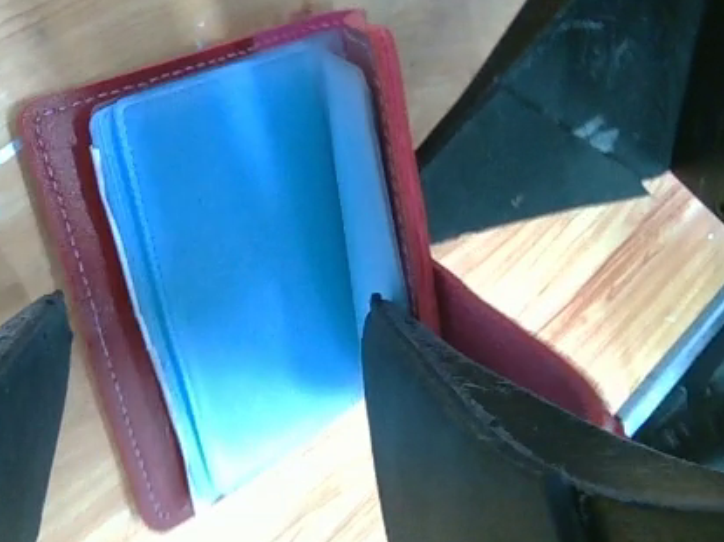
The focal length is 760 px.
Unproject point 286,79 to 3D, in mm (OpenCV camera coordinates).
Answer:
(-16, -40, 156)

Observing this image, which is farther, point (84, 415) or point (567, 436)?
point (84, 415)

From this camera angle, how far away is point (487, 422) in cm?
9.4

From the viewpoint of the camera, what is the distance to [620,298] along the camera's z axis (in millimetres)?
318

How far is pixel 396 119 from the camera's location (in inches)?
5.99

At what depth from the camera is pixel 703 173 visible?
0.19m

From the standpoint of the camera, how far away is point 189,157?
0.15 metres

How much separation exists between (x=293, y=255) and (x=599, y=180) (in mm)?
79

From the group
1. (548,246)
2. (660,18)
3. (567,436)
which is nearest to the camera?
(567,436)

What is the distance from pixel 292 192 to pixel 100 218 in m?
0.04

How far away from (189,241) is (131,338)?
0.03 meters

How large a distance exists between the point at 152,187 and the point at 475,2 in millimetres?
125

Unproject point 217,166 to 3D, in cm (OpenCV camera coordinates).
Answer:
(-3.0, -2.1, 15.1)

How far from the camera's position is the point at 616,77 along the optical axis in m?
0.17

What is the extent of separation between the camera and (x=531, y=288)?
0.894 ft

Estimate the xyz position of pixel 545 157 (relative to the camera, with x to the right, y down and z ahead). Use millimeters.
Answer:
(41, -26, 182)

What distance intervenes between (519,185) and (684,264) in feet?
0.64

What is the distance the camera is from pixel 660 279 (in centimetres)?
33.9

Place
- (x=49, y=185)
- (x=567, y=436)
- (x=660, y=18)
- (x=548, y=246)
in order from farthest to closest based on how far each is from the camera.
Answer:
1. (x=548, y=246)
2. (x=660, y=18)
3. (x=49, y=185)
4. (x=567, y=436)

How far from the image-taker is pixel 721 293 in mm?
385

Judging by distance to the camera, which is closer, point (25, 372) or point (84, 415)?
point (25, 372)

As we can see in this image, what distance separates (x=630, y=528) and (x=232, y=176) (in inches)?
4.34

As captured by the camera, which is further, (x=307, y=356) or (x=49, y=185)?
(x=307, y=356)
